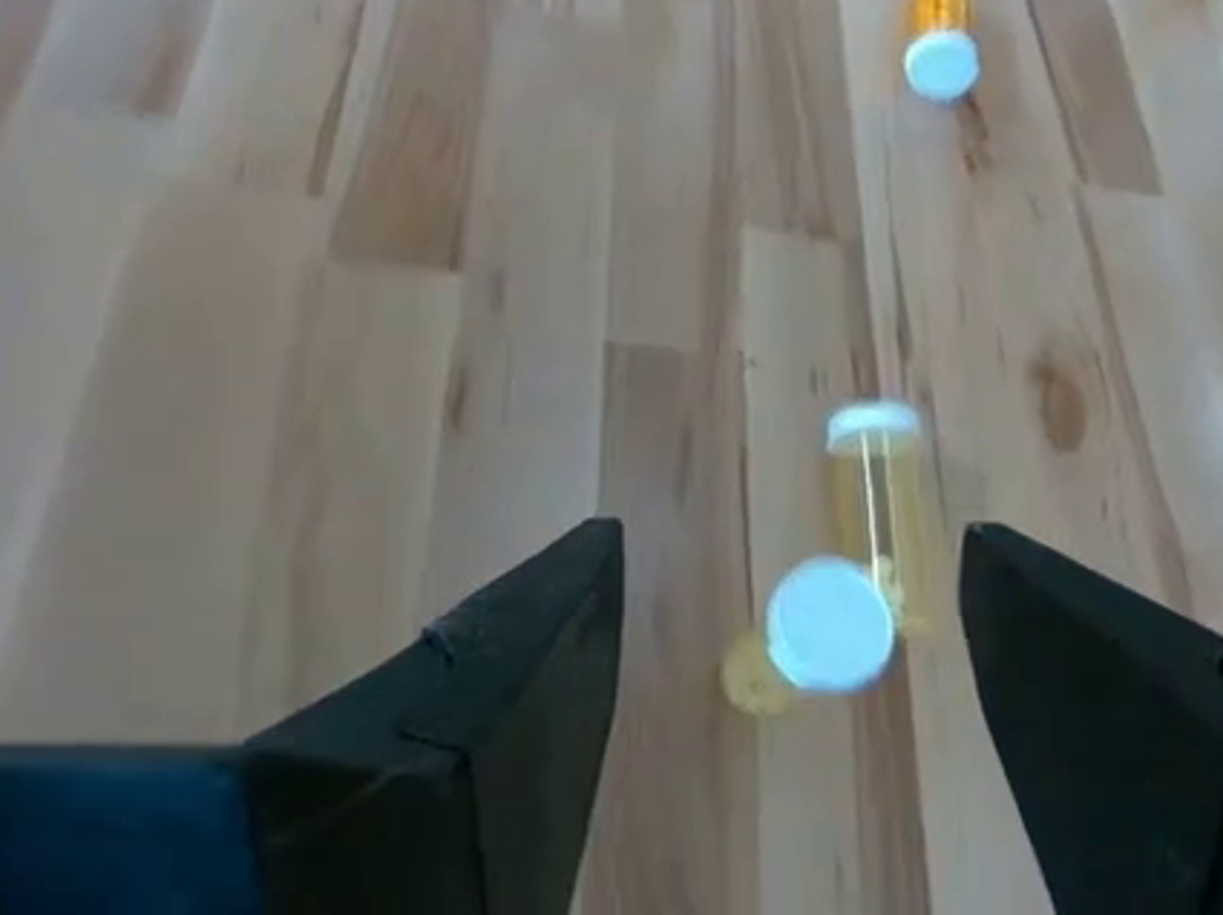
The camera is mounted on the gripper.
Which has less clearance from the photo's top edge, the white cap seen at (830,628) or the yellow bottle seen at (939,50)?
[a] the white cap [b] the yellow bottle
[b] the yellow bottle
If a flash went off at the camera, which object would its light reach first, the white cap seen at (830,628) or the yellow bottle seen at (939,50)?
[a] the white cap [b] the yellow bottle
[a] the white cap
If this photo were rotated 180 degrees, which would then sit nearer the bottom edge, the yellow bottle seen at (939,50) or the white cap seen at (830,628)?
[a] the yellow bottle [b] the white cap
[a] the yellow bottle
